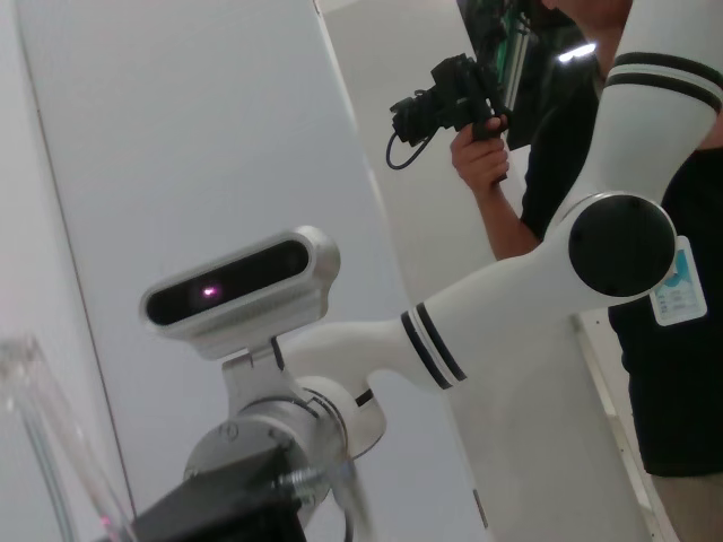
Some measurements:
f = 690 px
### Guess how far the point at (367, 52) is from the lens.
2007 mm

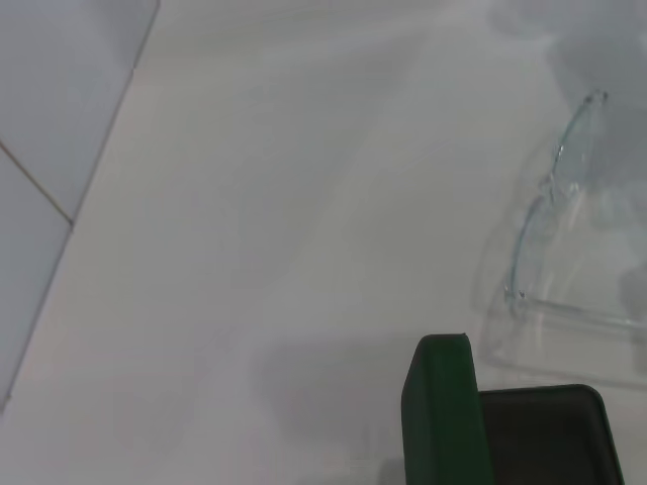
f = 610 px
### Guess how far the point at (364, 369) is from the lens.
333 mm

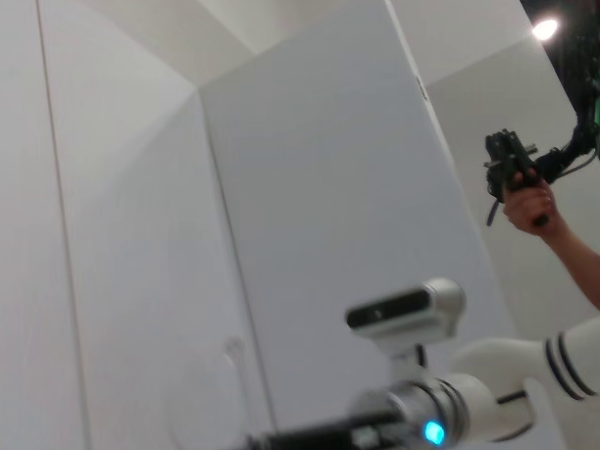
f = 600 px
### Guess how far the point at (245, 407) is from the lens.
876 mm

